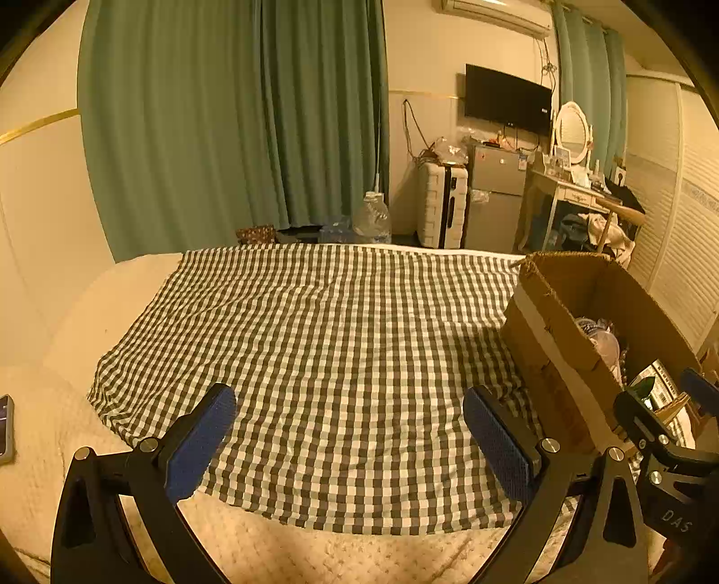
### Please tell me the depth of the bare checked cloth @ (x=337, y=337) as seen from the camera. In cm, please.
approximately 42 cm

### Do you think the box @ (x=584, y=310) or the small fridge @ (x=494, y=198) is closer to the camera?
the box

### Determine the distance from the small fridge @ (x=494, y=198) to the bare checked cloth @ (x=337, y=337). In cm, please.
approximately 162 cm

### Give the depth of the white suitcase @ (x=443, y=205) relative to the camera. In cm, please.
approximately 158 cm

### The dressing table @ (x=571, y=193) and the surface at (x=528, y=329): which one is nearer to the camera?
the surface at (x=528, y=329)

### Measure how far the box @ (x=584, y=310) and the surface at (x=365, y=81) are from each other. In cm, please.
approximately 199 cm

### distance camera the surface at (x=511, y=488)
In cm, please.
approximately 6 cm

